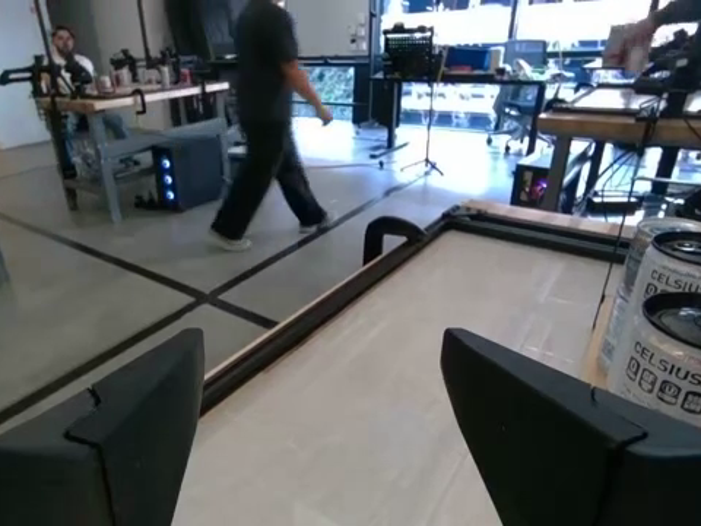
Measured sideways from the fingers, the position of the can at (675, 371) is 162mm right.
The depth of the can at (675, 371) is 204mm.
